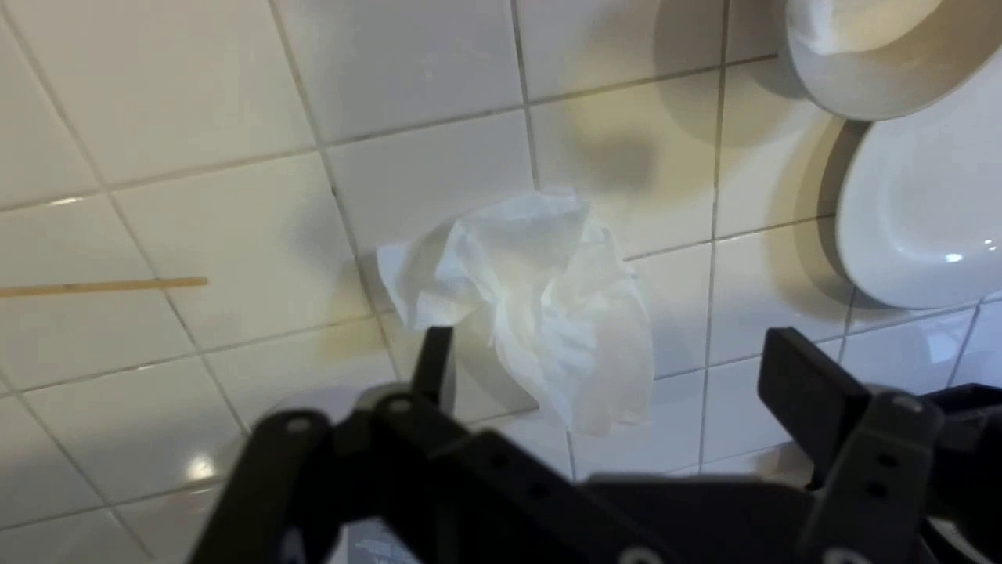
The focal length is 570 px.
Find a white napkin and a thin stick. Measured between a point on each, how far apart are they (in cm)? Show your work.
White napkin: pixel (539, 305), depth ≈ 34.9 cm
Thin stick: pixel (109, 287), depth ≈ 32.5 cm
Gap in the image plane ≈ 24.5 cm
Depth gap = 34.9 - 32.5 = 2.4 cm
Distance = √(gap in the image plane² + depth gap²) = √(24.5² + 2.4²) = 24.6 cm
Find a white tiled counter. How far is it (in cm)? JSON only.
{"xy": [196, 103], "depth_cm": 28.1}
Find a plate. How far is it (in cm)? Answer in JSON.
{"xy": [931, 212], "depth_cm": 38.2}
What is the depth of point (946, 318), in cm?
45.1
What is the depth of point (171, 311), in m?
0.340
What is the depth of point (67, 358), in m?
0.345
